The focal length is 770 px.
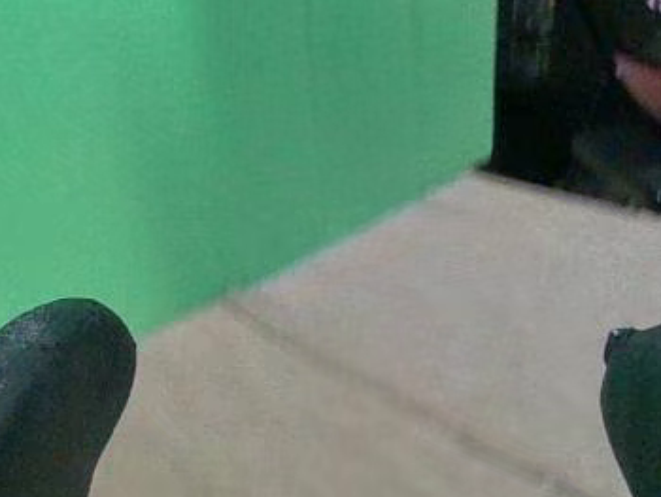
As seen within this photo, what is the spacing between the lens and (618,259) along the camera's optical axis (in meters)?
0.438

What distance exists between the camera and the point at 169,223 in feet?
1.205

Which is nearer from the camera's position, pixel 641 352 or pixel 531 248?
pixel 641 352

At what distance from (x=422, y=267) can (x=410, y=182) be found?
0.060m

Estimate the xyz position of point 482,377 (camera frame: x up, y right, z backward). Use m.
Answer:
(-0.060, 0.070, -0.356)

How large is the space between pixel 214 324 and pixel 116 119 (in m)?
0.122

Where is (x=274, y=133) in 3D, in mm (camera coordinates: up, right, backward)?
(58, -29, -396)

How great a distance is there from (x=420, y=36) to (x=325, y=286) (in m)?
0.153

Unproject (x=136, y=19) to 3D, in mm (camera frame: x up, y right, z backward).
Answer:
(97, -82, -329)

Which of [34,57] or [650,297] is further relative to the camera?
[650,297]

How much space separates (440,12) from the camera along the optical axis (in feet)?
1.495

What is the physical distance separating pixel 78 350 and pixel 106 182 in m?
0.266

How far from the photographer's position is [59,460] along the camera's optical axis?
0.076m

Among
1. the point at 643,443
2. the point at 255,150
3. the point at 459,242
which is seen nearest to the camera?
the point at 643,443

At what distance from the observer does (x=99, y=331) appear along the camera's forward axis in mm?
91

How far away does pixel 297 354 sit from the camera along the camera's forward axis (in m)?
0.382

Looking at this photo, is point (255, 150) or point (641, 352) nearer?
point (641, 352)

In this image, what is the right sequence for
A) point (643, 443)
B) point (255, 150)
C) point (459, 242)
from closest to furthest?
1. point (643, 443)
2. point (255, 150)
3. point (459, 242)

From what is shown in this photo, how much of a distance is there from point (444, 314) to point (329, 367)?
0.239 feet

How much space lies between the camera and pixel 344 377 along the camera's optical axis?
0.364 metres

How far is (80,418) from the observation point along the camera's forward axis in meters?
0.082

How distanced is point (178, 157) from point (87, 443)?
0.287 metres

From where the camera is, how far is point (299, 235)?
0.429 m
